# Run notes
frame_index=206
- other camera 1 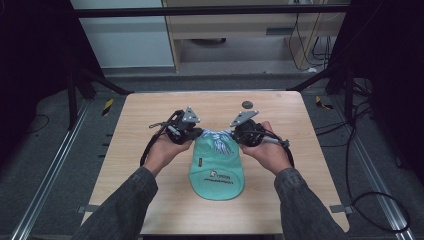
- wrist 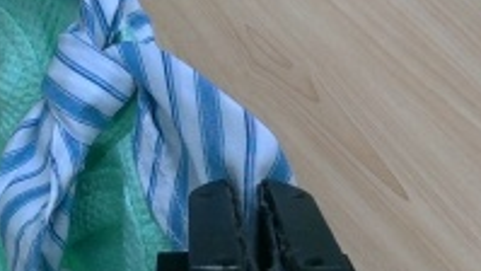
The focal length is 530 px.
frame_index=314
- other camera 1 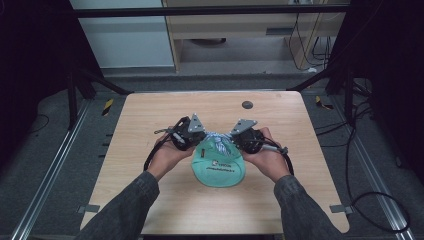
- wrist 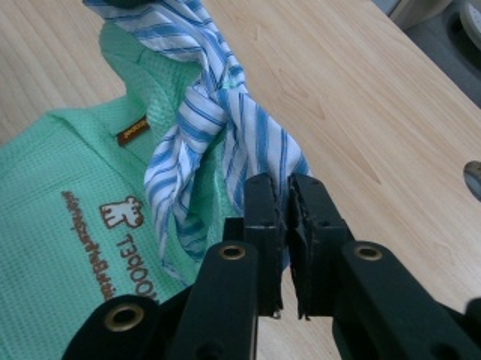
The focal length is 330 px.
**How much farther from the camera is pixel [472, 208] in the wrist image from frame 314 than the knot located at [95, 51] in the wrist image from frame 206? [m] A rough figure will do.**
0.18 metres.

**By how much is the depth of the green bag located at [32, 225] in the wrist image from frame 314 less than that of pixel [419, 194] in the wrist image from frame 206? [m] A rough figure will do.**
0.10 metres.

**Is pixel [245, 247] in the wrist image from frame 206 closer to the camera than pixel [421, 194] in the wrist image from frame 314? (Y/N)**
Y.

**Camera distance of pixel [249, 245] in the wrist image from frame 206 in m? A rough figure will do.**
0.09 metres.

